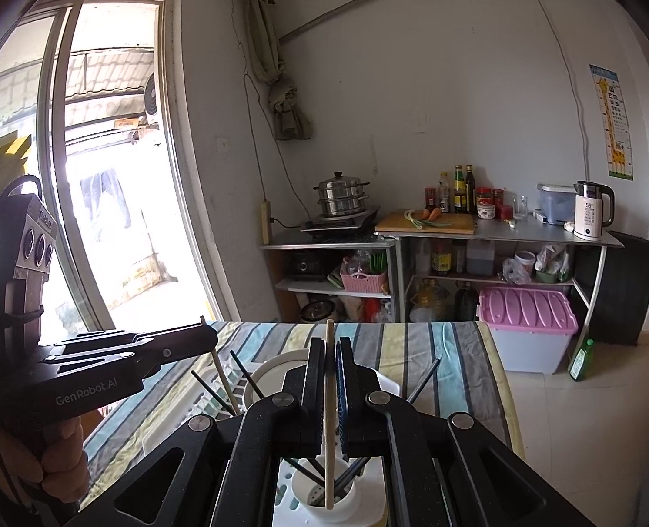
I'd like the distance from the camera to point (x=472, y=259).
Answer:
Approx. 1272 millimetres
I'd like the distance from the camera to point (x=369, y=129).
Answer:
Approx. 1415 millimetres
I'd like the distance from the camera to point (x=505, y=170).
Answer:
Approx. 1129 millimetres
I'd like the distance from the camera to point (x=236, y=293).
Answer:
Approx. 1332 millimetres
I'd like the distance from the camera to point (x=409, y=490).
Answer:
Approx. 41 millimetres
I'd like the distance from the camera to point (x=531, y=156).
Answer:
Approx. 1019 millimetres
